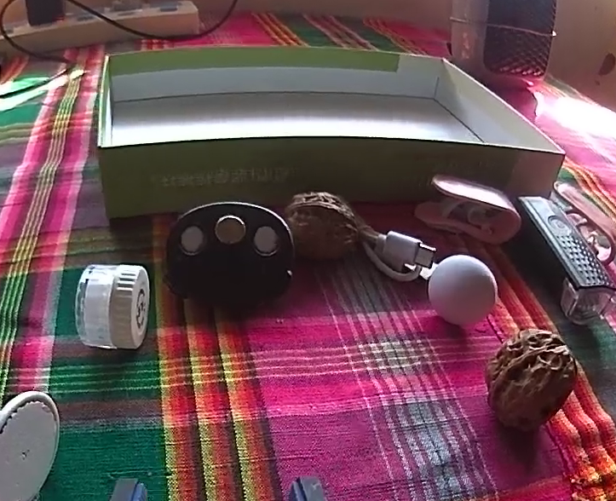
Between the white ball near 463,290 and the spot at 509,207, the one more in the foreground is the white ball near 463,290.
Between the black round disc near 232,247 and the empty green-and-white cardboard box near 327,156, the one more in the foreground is the black round disc.
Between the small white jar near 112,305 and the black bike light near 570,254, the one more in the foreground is the small white jar.
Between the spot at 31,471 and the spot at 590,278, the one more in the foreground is the spot at 31,471.
